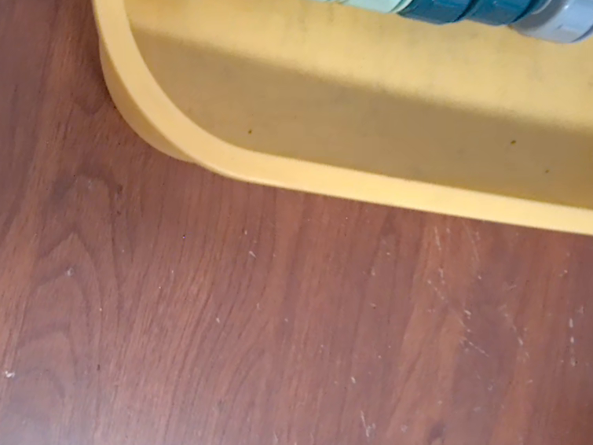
<question>Depth estimate for the spot at (340, 241), please.</question>
<answer>25.0 cm, roughly.</answer>
<question>Estimate the camera's range to the spot at (33, 342).</question>
<answer>18.2 cm.</answer>
<question>Would you say the spot at (393, 354) or the spot at (561, 259) is farther from the camera?</question>
<answer>The more distant is the spot at (561, 259).</answer>
<question>Tell me the distance from the viewpoint to the spot at (19, 243).</question>
<answer>17.9 cm from the camera.</answer>
<question>How far from the spot at (561, 259) is the spot at (19, 243)?</question>
<answer>About 26.4 cm apart.</answer>
<question>Depth of the spot at (152, 161) from the viewer?</question>
<answer>20.5 cm from the camera.</answer>
